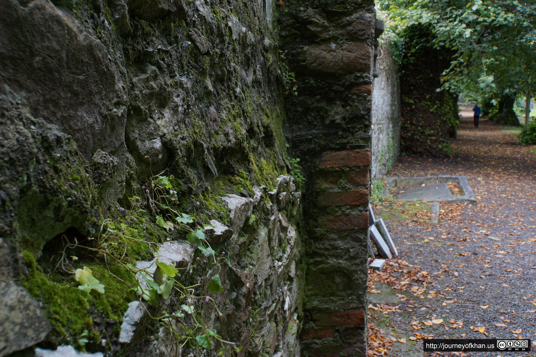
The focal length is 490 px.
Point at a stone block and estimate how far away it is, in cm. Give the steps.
Position in the image: (337, 58)
Opposite edges: (298, 57), (372, 58)
Apparent size = √((372 − 298)² + (58 − 57)²) = 74 px
True size ≈ 32.9 cm
Distance from the camera = focal length × true size ÷ apparent size = 490 × 32.9 ÷ 74 = 217.9 cm
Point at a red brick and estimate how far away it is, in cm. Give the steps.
Position in the image: (339, 318)
Opposite edges: (313, 319), (364, 317)
Apparent size = √((364 − 313)² + (319 − 317)²) = 51 px
True size ≈ 24.4 cm
Distance from the camera = focal length × true size ÷ apparent size = 490 × 24.4 ÷ 51 = 234.4 cm
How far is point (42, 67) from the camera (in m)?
0.97
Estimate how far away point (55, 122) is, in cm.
98.9
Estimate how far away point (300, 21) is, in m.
2.18
